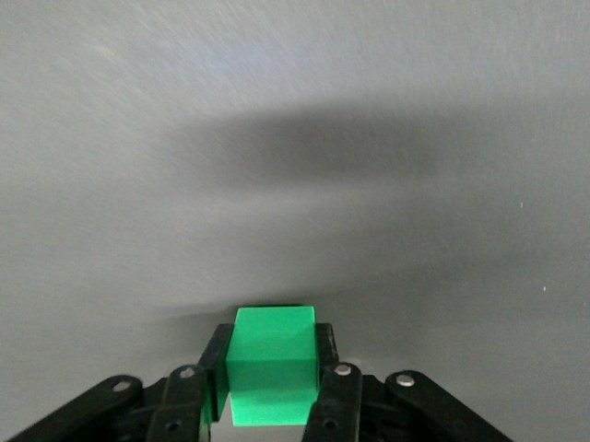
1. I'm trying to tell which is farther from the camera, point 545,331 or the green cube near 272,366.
point 545,331
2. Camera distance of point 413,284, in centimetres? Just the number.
16.3
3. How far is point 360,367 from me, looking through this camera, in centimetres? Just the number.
17.8
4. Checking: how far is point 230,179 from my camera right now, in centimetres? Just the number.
14.6
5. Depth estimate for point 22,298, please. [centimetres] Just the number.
16.2
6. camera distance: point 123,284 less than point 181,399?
Nope
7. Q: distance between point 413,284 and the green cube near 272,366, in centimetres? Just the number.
7.3
